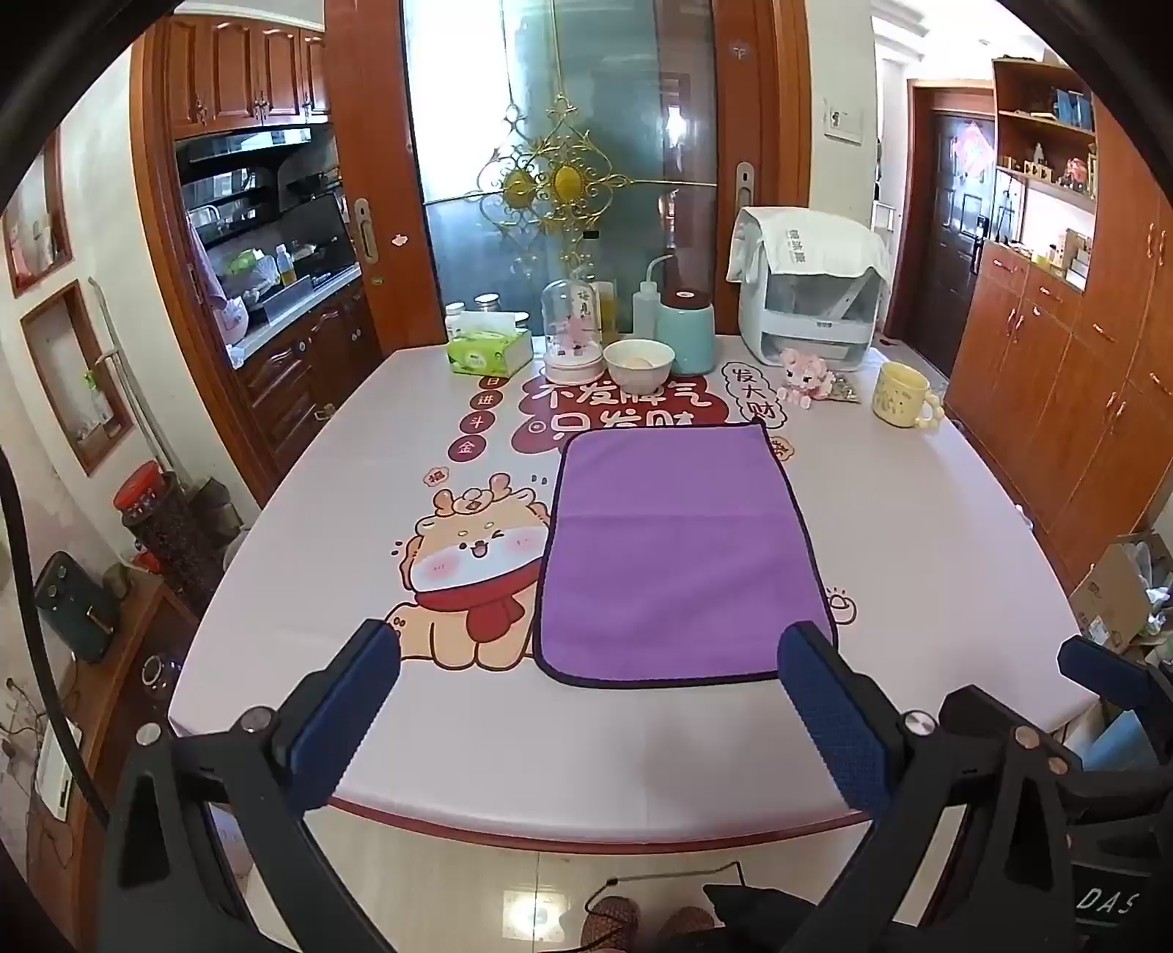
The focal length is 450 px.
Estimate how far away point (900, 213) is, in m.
2.19
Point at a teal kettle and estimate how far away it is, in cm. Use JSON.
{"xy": [686, 325], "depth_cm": 69.2}
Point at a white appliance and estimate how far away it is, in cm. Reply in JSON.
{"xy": [812, 273], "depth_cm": 61.2}
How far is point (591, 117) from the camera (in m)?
0.64
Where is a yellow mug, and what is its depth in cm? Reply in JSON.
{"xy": [902, 388], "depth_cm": 57.7}
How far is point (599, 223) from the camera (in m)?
0.79
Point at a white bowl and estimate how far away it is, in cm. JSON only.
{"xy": [637, 362], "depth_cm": 72.1}
